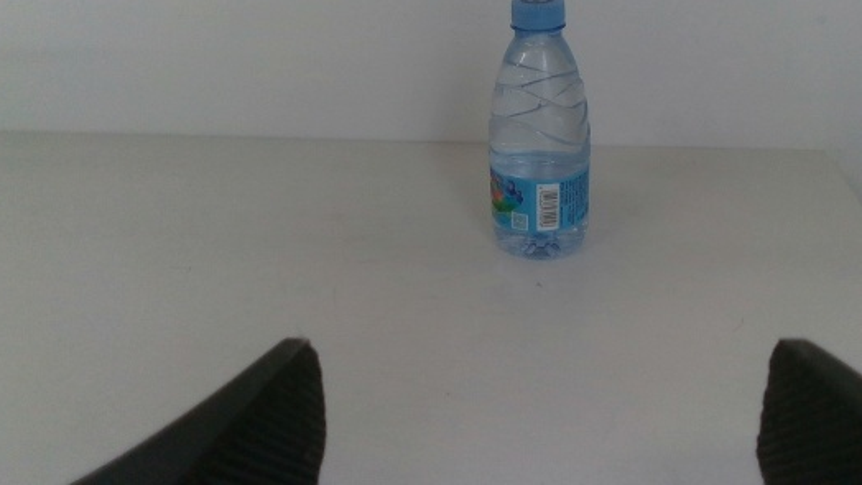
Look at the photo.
Depth to the bottle near (537, 122), please.
a: 0.45 metres
b: 0.98 metres
c: 0.21 metres
Answer: a
